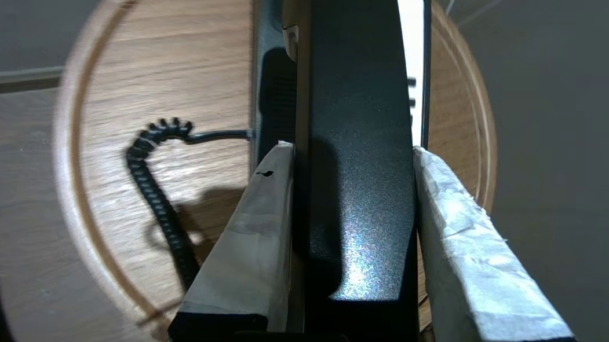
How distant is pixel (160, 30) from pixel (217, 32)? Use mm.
About 46 mm, straight-line.
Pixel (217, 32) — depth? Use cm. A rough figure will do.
I'd estimate 33 cm.
